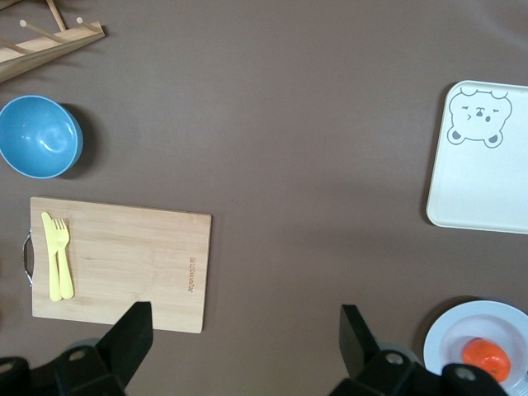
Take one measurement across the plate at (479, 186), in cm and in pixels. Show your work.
True span: about 26.9 cm
Edges: (476, 228), (488, 83)
Span in the image = sqrt((488 - 476)^2 + (228 - 83)^2) = 145 px
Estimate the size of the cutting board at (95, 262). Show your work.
True span: about 32.5 cm
Edges: (34, 256), (206, 274)
Span in the image = sqrt((206 - 34)^2 + (274 - 256)^2) = 173 px
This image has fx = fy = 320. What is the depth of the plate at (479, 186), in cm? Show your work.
Distance = focal length * true span / span in the image = 320 * 26.9 / 145 = 59.4 cm
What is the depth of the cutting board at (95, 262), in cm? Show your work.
Distance = focal length * true span / span in the image = 320 * 32.5 / 173 = 60.1 cm
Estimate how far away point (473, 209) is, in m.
0.605
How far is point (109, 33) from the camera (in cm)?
54.7
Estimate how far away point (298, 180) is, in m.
0.595
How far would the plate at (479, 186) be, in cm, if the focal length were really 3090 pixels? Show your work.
Distance = focal length * true span / span in the image = 3090 * 26.9 / 145 = 573.2 cm
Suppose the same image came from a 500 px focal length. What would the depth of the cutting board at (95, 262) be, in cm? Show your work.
Distance = focal length * true span / span in the image = 500 * 32.5 / 173 = 93.9 cm
